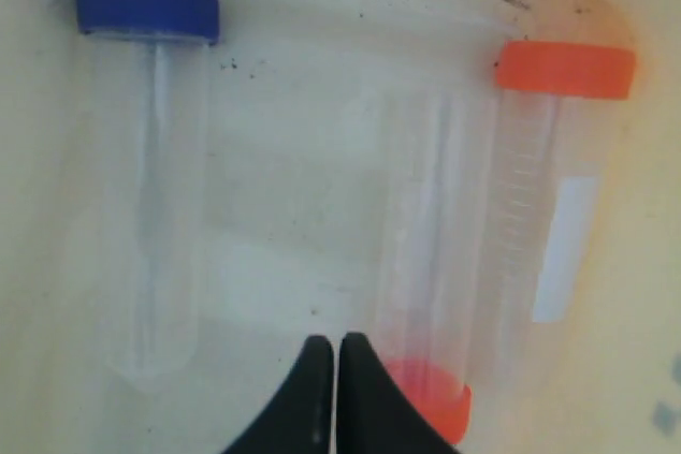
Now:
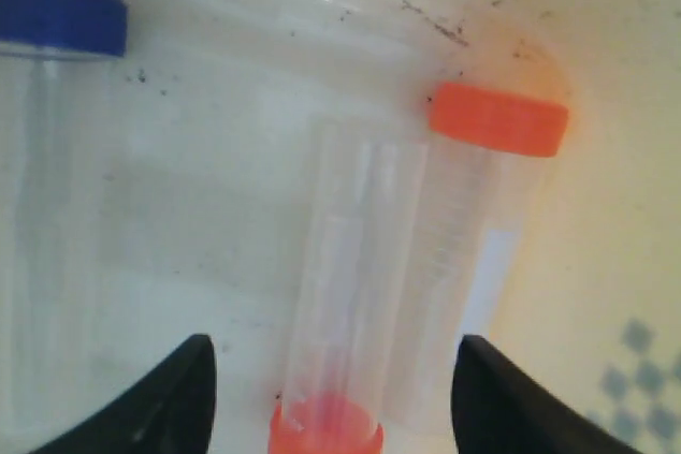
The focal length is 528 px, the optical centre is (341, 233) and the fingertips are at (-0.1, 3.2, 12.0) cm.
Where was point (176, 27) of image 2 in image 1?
[261, 17]
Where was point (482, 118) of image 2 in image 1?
[549, 68]
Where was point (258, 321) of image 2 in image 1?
[344, 284]
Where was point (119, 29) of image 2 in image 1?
[215, 16]
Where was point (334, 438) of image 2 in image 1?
[422, 399]
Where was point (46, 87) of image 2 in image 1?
[158, 67]
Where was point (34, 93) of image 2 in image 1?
[149, 74]
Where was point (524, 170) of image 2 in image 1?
[596, 113]
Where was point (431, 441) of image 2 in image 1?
[519, 402]
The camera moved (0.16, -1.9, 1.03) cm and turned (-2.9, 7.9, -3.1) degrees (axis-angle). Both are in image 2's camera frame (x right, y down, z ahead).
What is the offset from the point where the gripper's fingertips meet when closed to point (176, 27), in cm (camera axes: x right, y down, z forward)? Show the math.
Same point in image 1: (261, 17)
Lens distortion: small
Without the rotation = (261, 17) rotated by (2.9, -7.9, 3.1) degrees = (195, -28)
Parallax in y = -28 - 27 = -55 px
Pixels from centre = -28 - 233 = -261 px
Depth = (focal length × move down - pixels from centre × move ahead) / parallax = (528 × (-1.9) - (-261) × 1.03) / (-55) = (-1003.2 - (-268.83)) / (-55) = -734.37 / (-55) = 13.4 cm
Right of the camera = (x - centre x) × depth / focal length = (176 - 341) × 13.4 / 528 = -4.2 cm
Down from the camera = (y - centre y) × depth / focal length = (27 - 233) × 13.4 / 528 = -5.2 cm
Offset = (right, down, depth) - fingertips = (-4.2, -5.2, 13.4) - (-0.1, 3.2, 12.0) = (-4.1, -8.4, 1.4) cm
Between the fingers? no
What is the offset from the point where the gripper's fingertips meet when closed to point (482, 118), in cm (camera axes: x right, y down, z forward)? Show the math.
Same point in image 1: (549, 68)
Lens distortion: small
Without the rotation = (549, 68) rotated by (2.9, -7.9, 3.1) degrees = (480, 56)
Parallax in y = 56 - 118 = -62 px
Pixels from centre = 56 - 233 = -177 px
Depth = (focal length × move down - pixels from centre × move ahead) / parallax = (528 × (-1.9) - (-177) × 1.03) / (-62) = (-1003.2 - (-182.31)) / (-62) = -820.89 / (-62) = 13.2 cm
Right of the camera = (x - centre x) × depth / focal length = (482 - 341) × 13.2 / 528 = 3.5 cm
Down from the camera = (y - centre y) × depth / focal length = (118 - 233) × 13.2 / 528 = -2.9 cm
Offset = (right, down, depth) - fingertips = (3.5, -2.9, 13.2) - (-0.1, 3.2, 12.0) = (3.6, -6.1, 1.2) cm
Between the fingers? no
